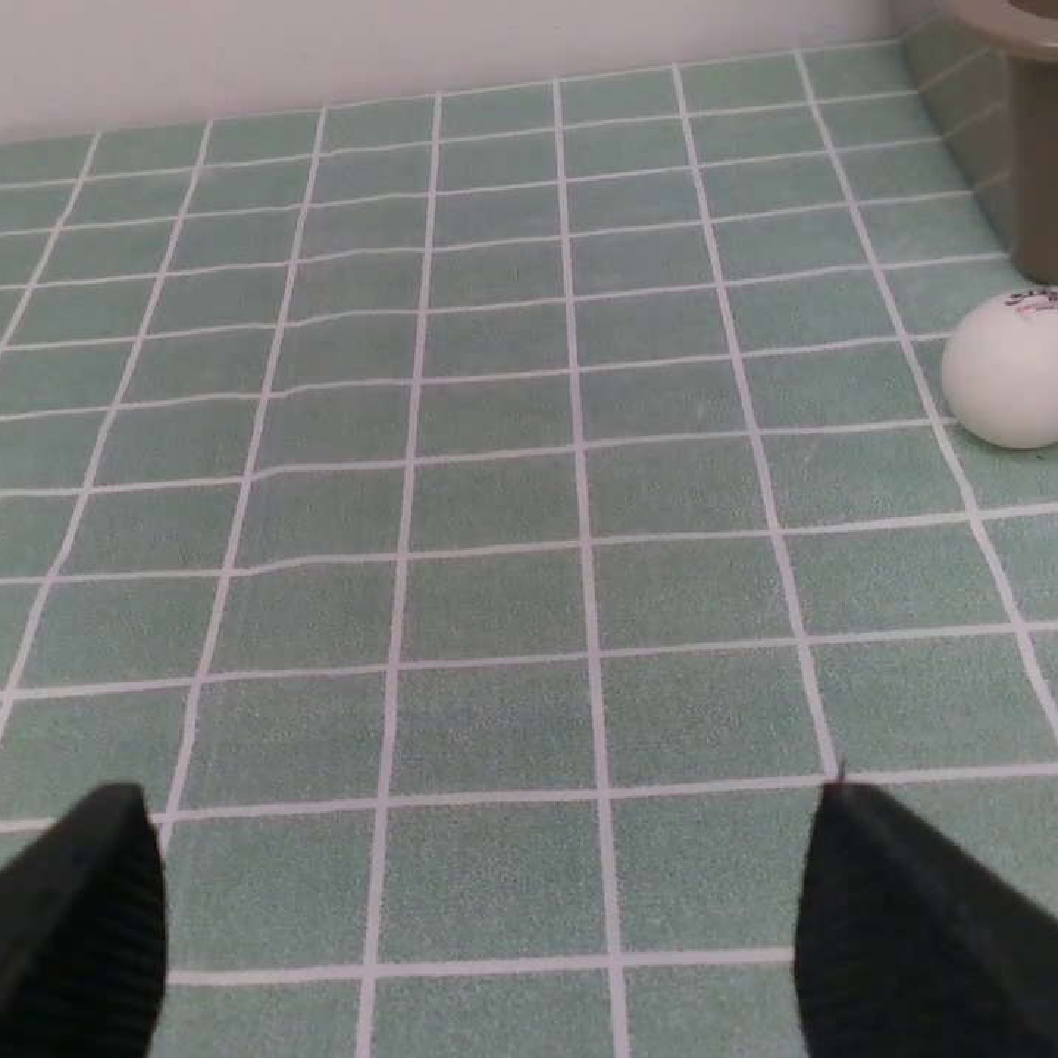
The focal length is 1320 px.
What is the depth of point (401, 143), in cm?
52.4
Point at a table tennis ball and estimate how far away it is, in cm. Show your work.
Position in the image: (1026, 376)
Edges: (1018, 293), (1035, 448)
Size in pixels = sqrt((1035 - 1018)^2 + (448 - 293)^2) = 156 px
Physical size: about 3.9 cm
Distance = focal length * physical size / size in pixels = 1320 * 3.9 / 156 = 33.0 cm
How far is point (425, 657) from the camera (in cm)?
32.1
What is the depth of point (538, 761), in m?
0.294
